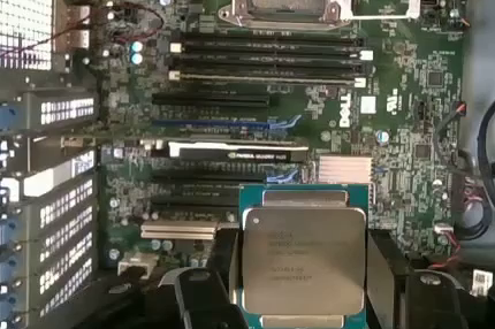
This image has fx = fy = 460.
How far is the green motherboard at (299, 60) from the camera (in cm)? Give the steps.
Physical size ≈ 28.8 cm
Edges: (94, 60), (462, 60)
Size in pixels = 462 - 94 = 368 px
Depth = focal length * physical size / size in pixels = 460 * 28.8 / 368 = 36.0 cm
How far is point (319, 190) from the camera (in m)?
0.17
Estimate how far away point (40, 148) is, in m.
0.26
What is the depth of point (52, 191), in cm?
27.8
